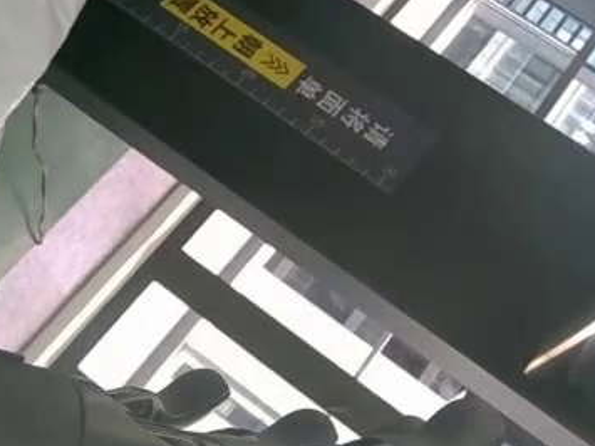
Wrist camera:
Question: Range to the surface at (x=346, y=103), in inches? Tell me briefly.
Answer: Somewhere near 13.1 in.

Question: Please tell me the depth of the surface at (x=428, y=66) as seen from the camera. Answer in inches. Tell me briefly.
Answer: Roughly 13.5 in.

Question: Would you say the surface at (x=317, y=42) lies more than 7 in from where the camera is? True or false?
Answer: true

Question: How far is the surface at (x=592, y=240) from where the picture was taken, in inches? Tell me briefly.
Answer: About 12.3 in from the camera.

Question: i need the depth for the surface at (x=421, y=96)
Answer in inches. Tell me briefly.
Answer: About 13.3 in from the camera.

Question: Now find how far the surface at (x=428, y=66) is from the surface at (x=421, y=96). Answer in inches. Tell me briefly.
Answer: Just about 0.7 in.

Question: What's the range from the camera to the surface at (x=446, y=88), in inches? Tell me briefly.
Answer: The camera is 13.3 in from the surface at (x=446, y=88).

